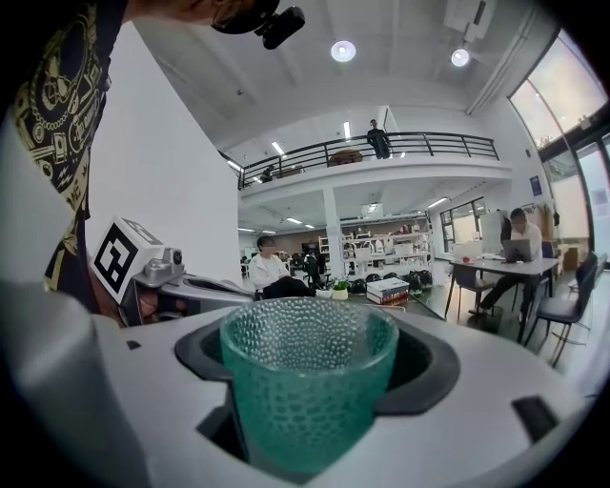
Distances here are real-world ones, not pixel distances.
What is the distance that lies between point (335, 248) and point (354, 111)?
4.855 metres

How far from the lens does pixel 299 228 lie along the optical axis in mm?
7821

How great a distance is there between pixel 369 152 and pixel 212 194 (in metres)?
3.843

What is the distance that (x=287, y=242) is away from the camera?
823.6 centimetres

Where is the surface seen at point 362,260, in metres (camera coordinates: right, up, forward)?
(1.124, -0.444, 2.903)

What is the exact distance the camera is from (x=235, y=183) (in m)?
1.625

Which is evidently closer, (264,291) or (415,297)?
(415,297)

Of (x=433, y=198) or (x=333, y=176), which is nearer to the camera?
(x=333, y=176)

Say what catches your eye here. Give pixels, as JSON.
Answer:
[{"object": "cup", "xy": [307, 381]}]

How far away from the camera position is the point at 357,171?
2859mm

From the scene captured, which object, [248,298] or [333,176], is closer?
[248,298]

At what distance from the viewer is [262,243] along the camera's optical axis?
6.057 feet

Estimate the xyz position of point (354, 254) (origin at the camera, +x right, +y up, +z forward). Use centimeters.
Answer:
(98.7, -33.8, 307.5)

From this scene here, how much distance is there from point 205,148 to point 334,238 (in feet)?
8.725

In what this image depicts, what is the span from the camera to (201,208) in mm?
1101

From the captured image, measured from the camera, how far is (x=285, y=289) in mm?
1507

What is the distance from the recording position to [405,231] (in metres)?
2.752

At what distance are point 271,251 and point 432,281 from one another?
9.741ft
